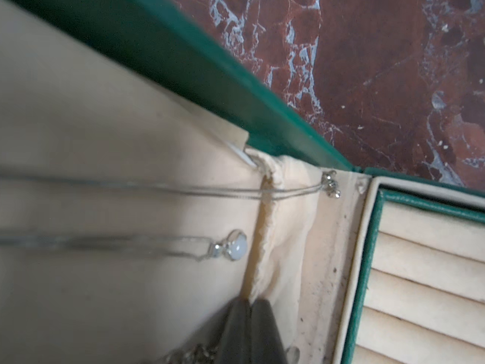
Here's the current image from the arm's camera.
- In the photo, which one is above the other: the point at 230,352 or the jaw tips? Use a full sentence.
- In the photo, the jaw tips are above the point at 230,352.
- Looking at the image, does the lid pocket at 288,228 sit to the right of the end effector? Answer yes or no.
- Yes.
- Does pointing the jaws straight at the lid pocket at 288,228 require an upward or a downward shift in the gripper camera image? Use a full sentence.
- Per the wrist feed, pointing the jaws at the lid pocket at 288,228 needs a move up.
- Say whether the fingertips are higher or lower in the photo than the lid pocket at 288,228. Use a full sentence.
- In the photo, the fingertips appear lower than the lid pocket at 288,228.
